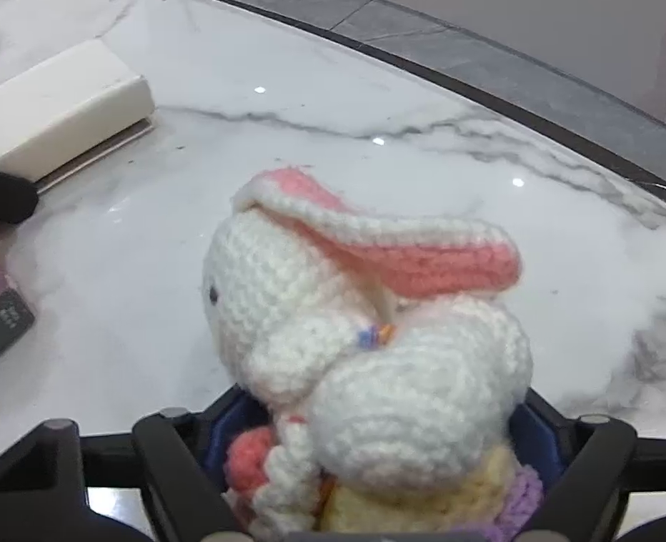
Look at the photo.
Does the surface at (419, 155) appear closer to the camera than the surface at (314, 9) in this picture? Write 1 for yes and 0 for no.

1

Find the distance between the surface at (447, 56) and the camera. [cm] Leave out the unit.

100.0

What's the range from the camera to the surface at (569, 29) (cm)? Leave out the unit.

92.9

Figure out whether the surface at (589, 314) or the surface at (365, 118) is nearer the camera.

surface at (589, 314)

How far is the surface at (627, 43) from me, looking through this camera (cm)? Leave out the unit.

87.8

